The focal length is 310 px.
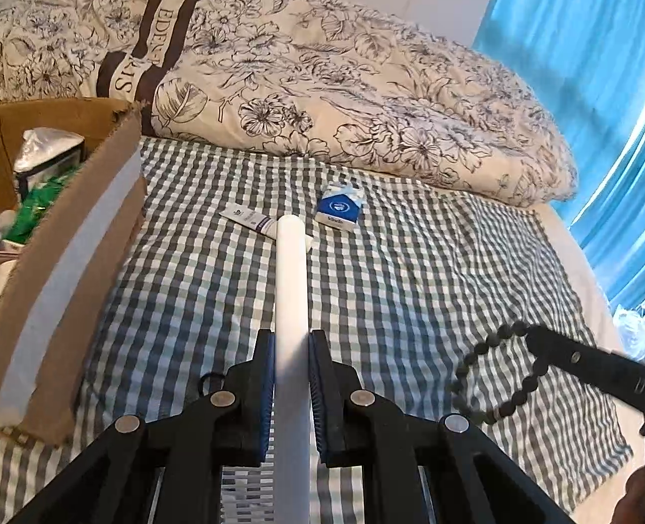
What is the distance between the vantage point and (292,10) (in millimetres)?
567

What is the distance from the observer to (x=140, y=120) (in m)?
0.226

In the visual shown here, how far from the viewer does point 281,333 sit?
11.5 cm

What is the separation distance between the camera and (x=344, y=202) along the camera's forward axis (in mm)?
400

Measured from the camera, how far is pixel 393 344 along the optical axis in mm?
297

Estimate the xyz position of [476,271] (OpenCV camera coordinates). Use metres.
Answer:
(0.226, 0.014, 0.414)

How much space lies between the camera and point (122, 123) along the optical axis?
0.194 meters

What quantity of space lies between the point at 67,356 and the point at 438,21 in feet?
4.751

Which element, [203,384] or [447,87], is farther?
[447,87]

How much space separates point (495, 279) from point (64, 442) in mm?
537

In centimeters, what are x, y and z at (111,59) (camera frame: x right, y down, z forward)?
(-34.4, -34.6, 34.8)

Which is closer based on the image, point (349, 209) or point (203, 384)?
point (203, 384)

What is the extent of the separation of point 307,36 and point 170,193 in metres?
0.513

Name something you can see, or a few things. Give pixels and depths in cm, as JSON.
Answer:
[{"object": "white comb", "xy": [292, 279], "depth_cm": 12.2}, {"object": "brown cardboard box", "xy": [63, 268], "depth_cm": 13.9}, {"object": "grey-and-white checked sheet", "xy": [426, 279], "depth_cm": 37.2}, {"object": "small white tube", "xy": [245, 219], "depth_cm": 35.5}, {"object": "cream flowered duvet", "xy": [301, 81], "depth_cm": 49.9}, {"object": "blue tissue packet", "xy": [340, 207], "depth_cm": 39.3}]

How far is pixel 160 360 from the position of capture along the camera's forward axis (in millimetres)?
222

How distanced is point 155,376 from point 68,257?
0.120 meters

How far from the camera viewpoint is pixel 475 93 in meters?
0.613
